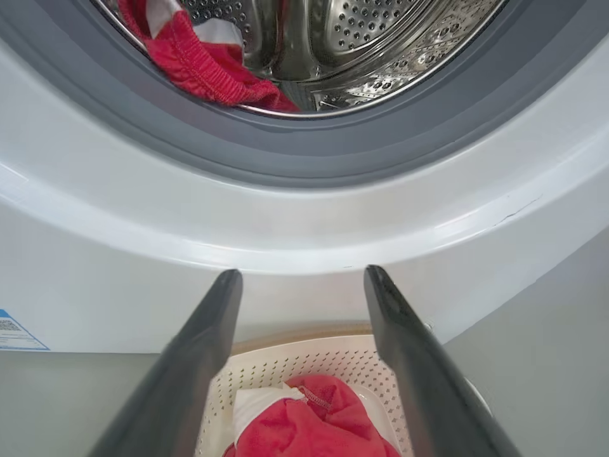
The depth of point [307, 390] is 32.0 centimetres.
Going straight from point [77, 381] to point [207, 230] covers 29.4 centimetres.
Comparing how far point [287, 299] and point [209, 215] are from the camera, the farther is point [287, 299].
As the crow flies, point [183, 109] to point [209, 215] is 7.4 centimetres.
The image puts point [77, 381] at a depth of 36.7 centimetres.
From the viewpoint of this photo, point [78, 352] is 38.2 centimetres away.
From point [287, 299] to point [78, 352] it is 28.2 centimetres.
